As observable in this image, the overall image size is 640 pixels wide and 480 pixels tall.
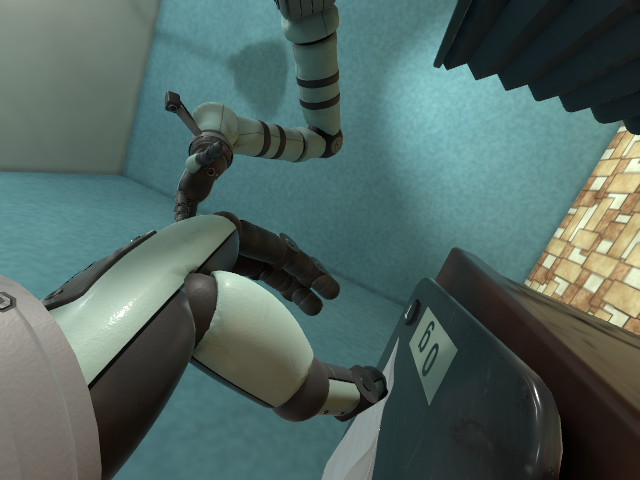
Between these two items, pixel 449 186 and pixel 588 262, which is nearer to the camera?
pixel 588 262

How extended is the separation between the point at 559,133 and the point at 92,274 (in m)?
1.892

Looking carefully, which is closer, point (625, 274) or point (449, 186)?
point (625, 274)

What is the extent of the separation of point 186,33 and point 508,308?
2163mm

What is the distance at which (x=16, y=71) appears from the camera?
4.185ft

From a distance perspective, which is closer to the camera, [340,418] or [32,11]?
[340,418]

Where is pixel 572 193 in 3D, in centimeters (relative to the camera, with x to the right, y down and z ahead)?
(120.7, -22.2, 149.7)

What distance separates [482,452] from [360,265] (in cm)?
170.6

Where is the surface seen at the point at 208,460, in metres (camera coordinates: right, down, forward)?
(-0.207, 0.409, 0.581)

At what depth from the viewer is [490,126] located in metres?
1.519

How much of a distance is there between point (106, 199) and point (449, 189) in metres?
1.715

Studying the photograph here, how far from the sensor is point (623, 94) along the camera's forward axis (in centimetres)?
27.9

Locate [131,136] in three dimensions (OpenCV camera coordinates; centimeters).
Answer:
(-116.0, -63.7, 192.7)

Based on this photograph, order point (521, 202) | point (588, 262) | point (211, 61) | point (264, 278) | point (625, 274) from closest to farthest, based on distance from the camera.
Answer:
point (264, 278) → point (625, 274) → point (588, 262) → point (521, 202) → point (211, 61)

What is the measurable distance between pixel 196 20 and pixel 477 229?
6.189 feet

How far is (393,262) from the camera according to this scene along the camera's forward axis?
1730 mm

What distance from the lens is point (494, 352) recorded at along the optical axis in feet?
0.301

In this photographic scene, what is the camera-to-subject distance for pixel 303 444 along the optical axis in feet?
2.265

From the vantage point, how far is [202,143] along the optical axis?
460 millimetres

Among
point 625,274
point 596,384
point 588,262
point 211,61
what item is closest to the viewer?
point 596,384

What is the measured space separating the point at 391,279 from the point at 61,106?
1859 millimetres

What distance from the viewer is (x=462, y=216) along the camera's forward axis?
1615 millimetres

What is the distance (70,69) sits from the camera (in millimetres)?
1460
